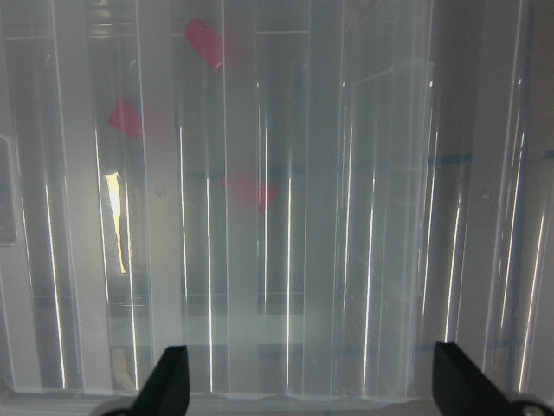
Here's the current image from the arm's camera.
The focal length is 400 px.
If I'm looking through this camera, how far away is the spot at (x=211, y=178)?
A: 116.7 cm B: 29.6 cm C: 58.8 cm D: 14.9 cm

B

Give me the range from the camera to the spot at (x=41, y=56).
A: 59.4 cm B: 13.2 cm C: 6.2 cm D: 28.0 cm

D

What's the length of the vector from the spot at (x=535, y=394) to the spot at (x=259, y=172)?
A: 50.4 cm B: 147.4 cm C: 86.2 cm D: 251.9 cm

A

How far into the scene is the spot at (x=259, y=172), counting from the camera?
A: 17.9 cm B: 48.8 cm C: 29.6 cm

C

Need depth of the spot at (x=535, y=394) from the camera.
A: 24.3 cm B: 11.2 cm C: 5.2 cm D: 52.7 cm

D

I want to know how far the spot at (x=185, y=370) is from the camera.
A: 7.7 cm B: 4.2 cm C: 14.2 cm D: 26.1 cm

C

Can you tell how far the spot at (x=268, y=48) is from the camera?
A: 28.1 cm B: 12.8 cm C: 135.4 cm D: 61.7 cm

A

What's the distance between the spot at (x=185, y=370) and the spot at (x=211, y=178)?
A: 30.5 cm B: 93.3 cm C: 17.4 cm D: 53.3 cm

C

